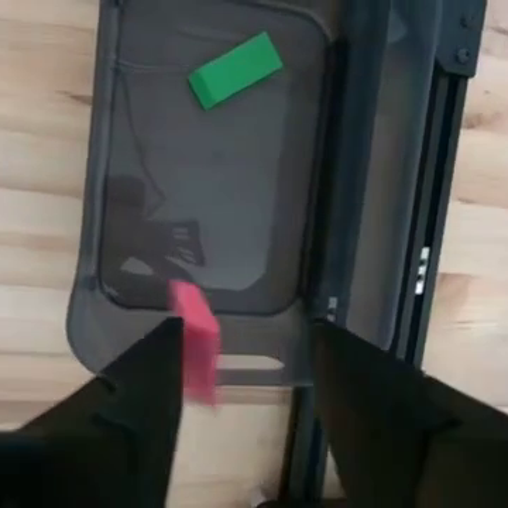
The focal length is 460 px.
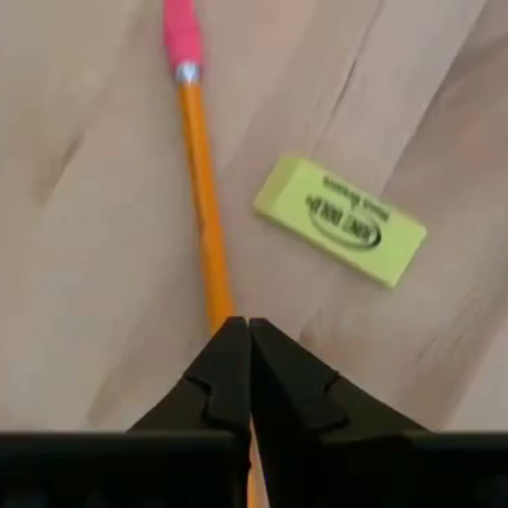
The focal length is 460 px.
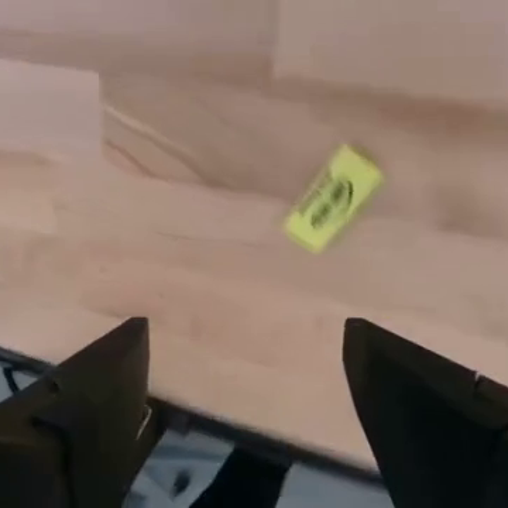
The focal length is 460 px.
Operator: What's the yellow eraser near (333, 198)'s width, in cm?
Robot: around 2.2 centimeters
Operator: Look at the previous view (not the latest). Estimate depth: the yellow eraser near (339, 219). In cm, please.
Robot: around 13.8 centimeters
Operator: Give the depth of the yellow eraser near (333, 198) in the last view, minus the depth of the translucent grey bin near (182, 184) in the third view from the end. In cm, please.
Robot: -5.5 centimeters
